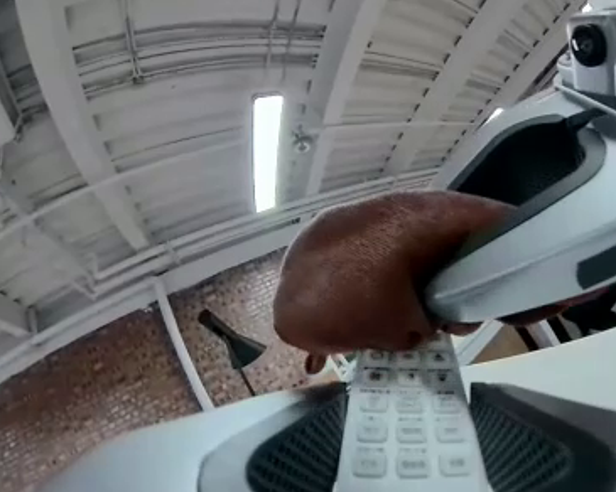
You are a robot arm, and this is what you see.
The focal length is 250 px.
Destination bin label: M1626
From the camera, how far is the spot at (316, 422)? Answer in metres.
Roughly 0.07m.
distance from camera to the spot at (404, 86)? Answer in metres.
Somewhere near 2.52m.
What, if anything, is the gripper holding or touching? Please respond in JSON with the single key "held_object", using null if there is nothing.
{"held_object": "white remote control"}
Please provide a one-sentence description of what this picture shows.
A white remote control lies between two dark ridged gripper pads, with a person's hand and a white device behind it, beneath a white beamed ceiling with a lit tube light and beside a brick wall.
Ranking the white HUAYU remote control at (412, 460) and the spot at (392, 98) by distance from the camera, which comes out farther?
Farther: the spot at (392, 98)
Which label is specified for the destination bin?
M1626
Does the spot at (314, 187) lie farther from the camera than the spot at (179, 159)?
yes
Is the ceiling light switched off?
No, it is lit.
